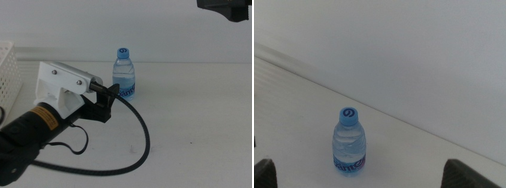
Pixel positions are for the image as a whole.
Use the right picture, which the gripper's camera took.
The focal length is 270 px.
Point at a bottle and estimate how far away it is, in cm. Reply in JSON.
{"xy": [349, 143], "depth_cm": 46.4}
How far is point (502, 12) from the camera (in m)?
0.38
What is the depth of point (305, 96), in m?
0.70
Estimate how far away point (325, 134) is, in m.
0.63
